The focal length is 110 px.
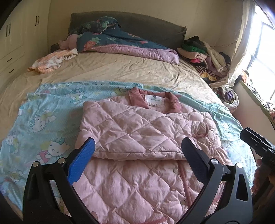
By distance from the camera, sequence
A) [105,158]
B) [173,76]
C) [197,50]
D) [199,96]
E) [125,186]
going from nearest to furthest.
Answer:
1. [125,186]
2. [105,158]
3. [199,96]
4. [173,76]
5. [197,50]

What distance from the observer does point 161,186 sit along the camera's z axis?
202 millimetres

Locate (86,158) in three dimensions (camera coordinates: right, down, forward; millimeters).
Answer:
(-50, 48, 87)

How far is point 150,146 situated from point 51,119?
14.03 inches

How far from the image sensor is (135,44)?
3.367ft

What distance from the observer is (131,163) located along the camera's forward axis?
0.239 metres

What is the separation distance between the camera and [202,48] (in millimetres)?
1303

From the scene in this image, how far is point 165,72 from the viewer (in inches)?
32.88

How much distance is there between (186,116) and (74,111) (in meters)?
0.438

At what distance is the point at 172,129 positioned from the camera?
11.67 inches

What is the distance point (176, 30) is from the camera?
56.61 inches

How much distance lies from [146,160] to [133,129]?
0.088 m

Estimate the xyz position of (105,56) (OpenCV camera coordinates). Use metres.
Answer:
(-0.301, -0.500, 0.880)

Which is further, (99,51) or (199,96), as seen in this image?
(99,51)

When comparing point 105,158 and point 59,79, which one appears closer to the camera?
point 105,158

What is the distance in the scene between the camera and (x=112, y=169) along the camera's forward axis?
0.719 ft

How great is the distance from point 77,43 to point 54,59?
43.3 cm
